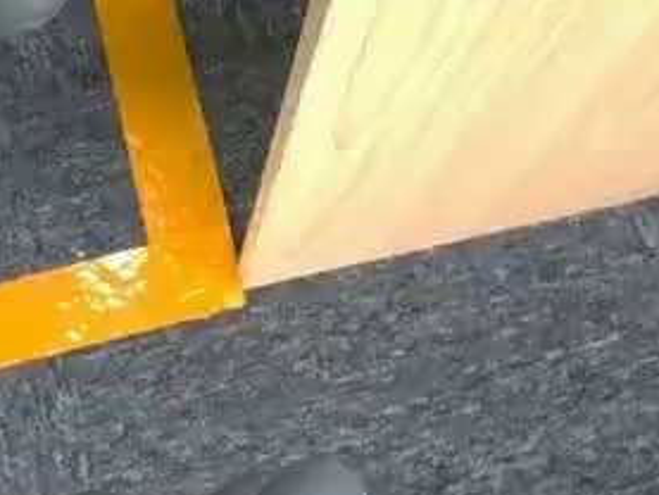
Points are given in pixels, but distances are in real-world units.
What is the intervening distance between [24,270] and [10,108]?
0.426 feet

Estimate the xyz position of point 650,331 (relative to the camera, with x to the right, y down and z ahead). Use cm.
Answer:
(21.9, 6.0, 79.6)

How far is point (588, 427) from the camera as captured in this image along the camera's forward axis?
766mm

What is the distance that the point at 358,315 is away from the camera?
29.83 inches

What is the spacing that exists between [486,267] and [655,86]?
236 mm

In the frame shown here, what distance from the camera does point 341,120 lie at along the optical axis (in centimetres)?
48.8

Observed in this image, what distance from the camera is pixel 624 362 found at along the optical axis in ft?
2.579

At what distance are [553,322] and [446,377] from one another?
0.089 meters

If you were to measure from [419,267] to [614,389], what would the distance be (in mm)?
155

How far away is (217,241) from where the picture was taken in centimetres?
75.4

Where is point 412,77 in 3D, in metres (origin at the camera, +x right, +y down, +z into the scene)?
(0.033, -0.074, 0.464)

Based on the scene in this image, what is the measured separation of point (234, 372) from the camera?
28.64 inches

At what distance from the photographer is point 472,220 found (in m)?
0.745

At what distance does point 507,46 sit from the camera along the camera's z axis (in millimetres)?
466

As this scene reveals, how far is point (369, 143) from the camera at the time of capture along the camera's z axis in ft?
1.751

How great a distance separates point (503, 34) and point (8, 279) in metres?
0.415

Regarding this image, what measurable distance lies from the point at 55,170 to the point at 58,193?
0.019 metres

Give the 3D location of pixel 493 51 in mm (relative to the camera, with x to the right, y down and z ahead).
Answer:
(67, -84, 464)
